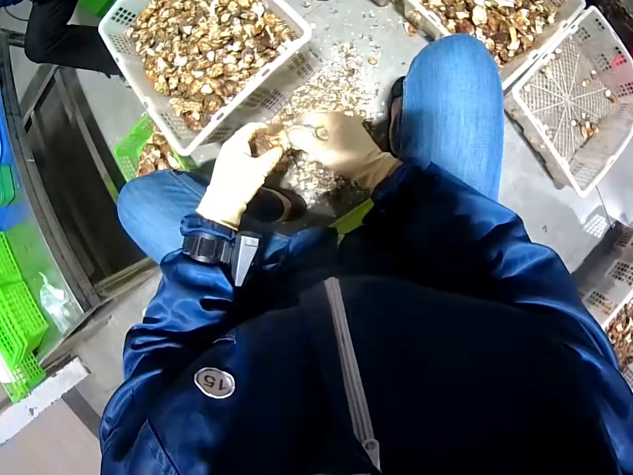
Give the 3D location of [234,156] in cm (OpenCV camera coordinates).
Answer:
(-10.6, -10.3, 39.4)

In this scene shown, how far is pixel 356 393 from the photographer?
18.2cm

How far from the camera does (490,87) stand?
1.011 ft

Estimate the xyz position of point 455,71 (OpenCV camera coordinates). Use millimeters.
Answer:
(163, -189, 310)

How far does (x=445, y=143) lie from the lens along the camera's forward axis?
0.35 metres

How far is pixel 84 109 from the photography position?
0.83 metres

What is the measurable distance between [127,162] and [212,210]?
0.70m

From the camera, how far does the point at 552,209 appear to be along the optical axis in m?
0.76

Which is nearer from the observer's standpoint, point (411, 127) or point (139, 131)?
point (411, 127)

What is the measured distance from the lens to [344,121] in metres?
0.38

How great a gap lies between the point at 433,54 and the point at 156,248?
19.08 inches

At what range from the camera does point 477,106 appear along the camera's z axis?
317 mm

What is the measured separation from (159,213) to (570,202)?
1.05 meters

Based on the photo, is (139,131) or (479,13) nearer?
(479,13)

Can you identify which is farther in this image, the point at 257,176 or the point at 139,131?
the point at 139,131

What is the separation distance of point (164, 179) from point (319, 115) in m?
0.28

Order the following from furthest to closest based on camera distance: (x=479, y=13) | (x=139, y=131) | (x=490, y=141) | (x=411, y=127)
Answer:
(x=139, y=131), (x=479, y=13), (x=411, y=127), (x=490, y=141)

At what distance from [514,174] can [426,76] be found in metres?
0.59

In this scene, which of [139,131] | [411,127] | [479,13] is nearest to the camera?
[411,127]

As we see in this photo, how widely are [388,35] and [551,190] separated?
646mm

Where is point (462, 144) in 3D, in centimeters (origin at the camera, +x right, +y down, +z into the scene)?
(17.5, -10.8, 34.0)

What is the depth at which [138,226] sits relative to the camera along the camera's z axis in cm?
45.6

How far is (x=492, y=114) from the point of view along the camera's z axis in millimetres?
321
